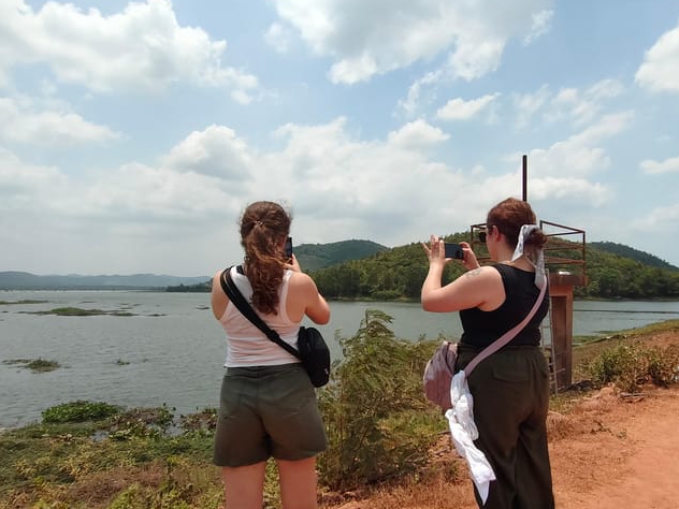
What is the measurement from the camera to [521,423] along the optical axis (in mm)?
2692

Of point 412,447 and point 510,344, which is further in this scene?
point 412,447

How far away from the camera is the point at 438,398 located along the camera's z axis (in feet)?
9.48

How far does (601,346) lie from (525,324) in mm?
22226

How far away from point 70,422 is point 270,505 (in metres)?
11.6

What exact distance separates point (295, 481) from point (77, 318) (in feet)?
188

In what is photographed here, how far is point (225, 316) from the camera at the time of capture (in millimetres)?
2555

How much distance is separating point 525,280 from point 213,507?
4.06 meters

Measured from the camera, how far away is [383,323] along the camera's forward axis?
210 inches

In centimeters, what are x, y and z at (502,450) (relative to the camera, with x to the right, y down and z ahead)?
(86, 104, 255)

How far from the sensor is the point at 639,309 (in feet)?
191

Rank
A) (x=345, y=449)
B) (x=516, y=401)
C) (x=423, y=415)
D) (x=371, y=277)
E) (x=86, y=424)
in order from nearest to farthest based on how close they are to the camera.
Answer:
(x=516, y=401) → (x=345, y=449) → (x=423, y=415) → (x=86, y=424) → (x=371, y=277)

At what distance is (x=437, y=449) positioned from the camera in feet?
18.6

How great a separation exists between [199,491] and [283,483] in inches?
174

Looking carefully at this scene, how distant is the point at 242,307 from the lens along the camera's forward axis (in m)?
2.50

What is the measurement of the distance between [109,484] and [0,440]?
5173mm

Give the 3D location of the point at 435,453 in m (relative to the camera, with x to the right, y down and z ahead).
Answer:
(1.08, 2.24, 5.47)

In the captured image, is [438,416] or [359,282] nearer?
[438,416]

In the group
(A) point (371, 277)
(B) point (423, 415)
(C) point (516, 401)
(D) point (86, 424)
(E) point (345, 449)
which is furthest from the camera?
(A) point (371, 277)

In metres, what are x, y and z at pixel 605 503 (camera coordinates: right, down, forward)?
(2.23, 2.09, 4.00)

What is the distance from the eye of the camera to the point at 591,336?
92.7 feet

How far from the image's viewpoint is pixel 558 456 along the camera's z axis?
4978 mm

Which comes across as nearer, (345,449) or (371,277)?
(345,449)
